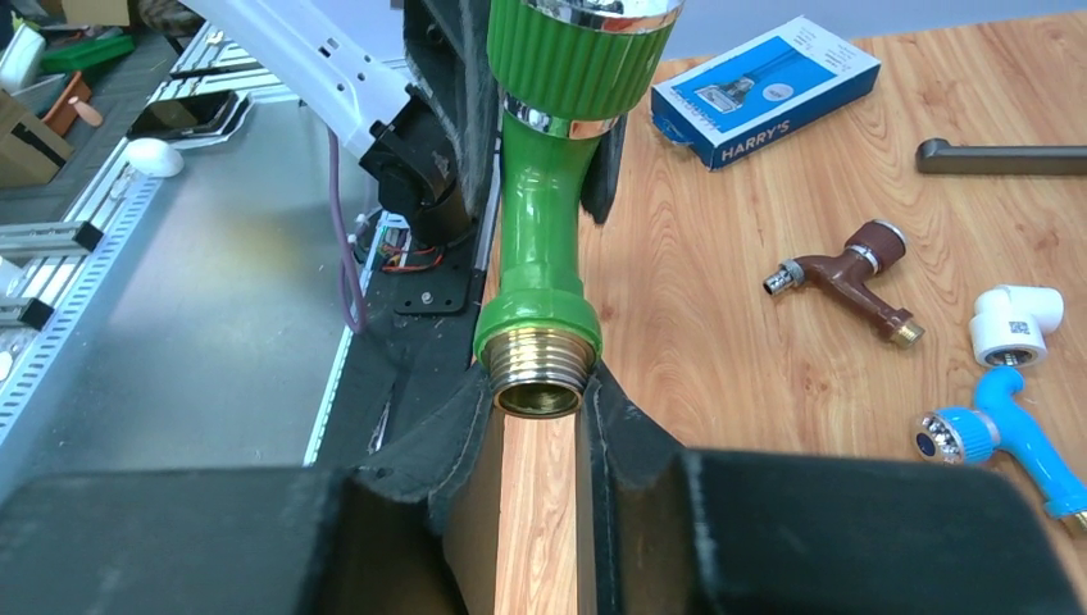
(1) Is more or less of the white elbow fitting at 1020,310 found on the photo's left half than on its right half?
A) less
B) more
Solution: A) less
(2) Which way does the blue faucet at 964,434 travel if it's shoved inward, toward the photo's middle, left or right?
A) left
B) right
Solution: A) left
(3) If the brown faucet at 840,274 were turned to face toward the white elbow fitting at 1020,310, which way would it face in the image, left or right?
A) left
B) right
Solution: B) right
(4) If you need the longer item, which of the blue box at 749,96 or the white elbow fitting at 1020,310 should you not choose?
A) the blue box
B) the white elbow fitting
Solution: B) the white elbow fitting
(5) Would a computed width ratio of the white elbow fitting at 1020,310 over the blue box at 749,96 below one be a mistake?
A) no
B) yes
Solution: A) no
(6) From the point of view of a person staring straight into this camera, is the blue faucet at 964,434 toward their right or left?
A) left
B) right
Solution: A) left
